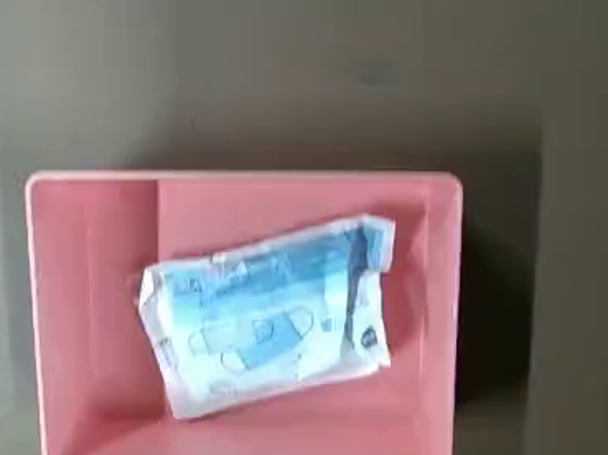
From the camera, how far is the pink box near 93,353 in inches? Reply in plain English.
The estimated depth of the pink box near 93,353 from the camera is 22.8 in.
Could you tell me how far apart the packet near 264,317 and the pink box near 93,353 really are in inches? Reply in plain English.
The direct distance between the packet near 264,317 and the pink box near 93,353 works out to 6.5 in.
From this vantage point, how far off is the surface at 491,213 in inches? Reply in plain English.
The estimated depth of the surface at 491,213 from the camera is 22.1 in.
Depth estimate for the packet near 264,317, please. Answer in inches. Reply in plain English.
The packet near 264,317 appears at a camera distance of 21.7 in.
